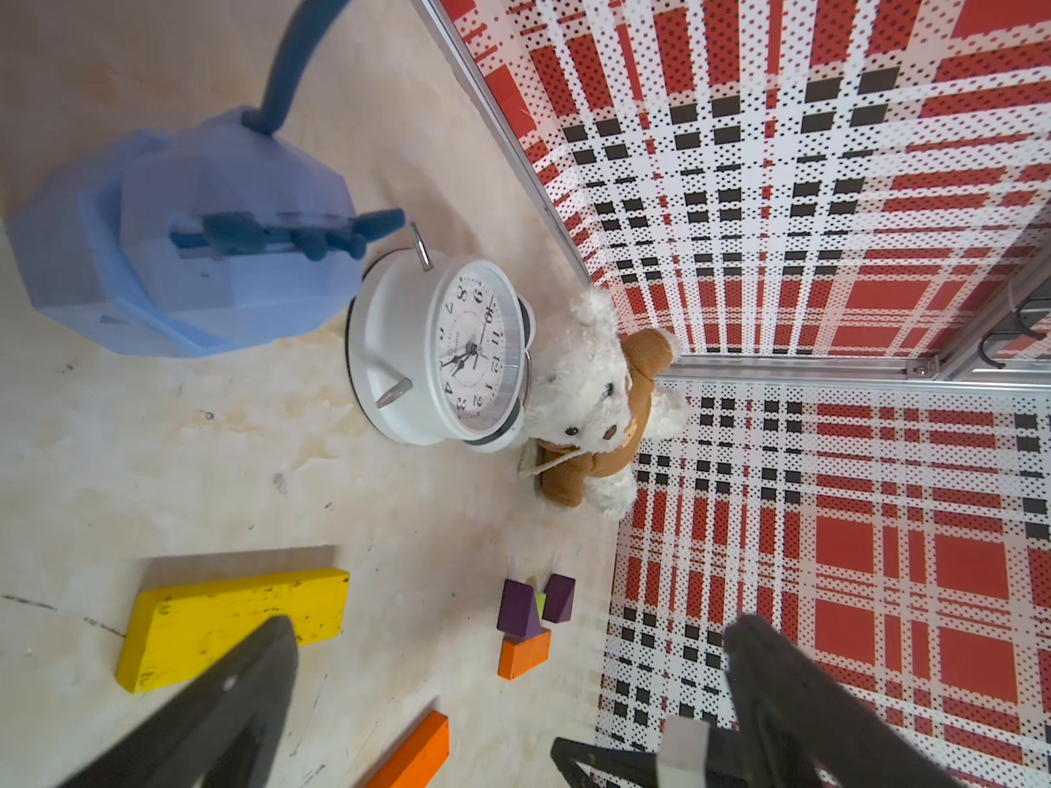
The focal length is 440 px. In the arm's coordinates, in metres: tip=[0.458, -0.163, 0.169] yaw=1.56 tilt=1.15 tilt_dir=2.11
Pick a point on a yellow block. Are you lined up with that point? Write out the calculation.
Yellow block: pixel (190, 622)
Going straight down, the gripper lands at: (150, 542)
Gap right in the image ~ 0.008 m
Gap up in the image ~ -0.029 m
Image right, in the arm's axes = (cos(yaw), sin(yaw)) = (cos(1.56), sin(1.56)) = (0.011, 1.000)
Image up, in the arm's axes = (-sin(yaw), cos(yaw)) = (-1.000, 0.011)
Move = gap right * image right + gap up * image up = 0.008 * (0.011, 1.000) + (-0.029) * (-1.000, 0.011) = (0.029, 0.008) m
Target = tip + move = (0.458, -0.163) + (0.029, 0.008) = (0.487, -0.155) m
Distance to move = sqrt(0.029**2 + 0.008**2) = 0.030 m
Lined up (within 0.02 m)? 0.030 >= 0.02, so no
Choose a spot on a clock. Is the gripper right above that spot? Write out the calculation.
Clock: pixel (439, 324)
Going straight down, the gripper lands at: (150, 542)
Gap right in the image ~ 0.096 m
Gap up in the image ~ 0.085 m
Image right, in the arm's axes = (cos(yaw), sin(yaw)) = (cos(1.56), sin(1.56)) = (0.011, 1.000)
Image up, in the arm's axes = (-sin(yaw), cos(yaw)) = (-1.000, 0.011)
Move = gap right * image right + gap up * image up = 0.096 * (0.011, 1.000) + 0.085 * (-1.000, 0.011) = (-0.084, 0.097) m
Target = tip + move = (0.458, -0.163) + (-0.084, 0.097) = (0.374, -0.066) m
Distance to move = sqrt((-0.084)**2 + 0.097**2) = 0.128 m
Lined up (within 0.02 m)? 0.128 >= 0.02, so no
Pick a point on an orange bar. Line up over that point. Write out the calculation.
Orange bar: pixel (523, 655)
Going straight down, the gripper lands at: (150, 542)
Gap right in the image ~ 0.299 m
Gap up in the image ~ -0.176 m
Image right, in the arm's axes = (cos(yaw), sin(yaw)) = (cos(1.56), sin(1.56)) = (0.011, 1.000)
Image up, in the arm's axes = (-sin(yaw), cos(yaw)) = (-1.000, 0.011)
Move = gap right * image right + gap up * image up = 0.299 * (0.011, 1.000) + (-0.176) * (-1.000, 0.011) = (0.179, 0.297) m
Target = tip + move = (0.458, -0.163) + (0.179, 0.297) = (0.637, 0.134) m
Distance to move = sqrt(0.179**2 + 0.297**2) = 0.347 m
Lined up before the move (within 0.02 m)? 0.347 >= 0.02, so no
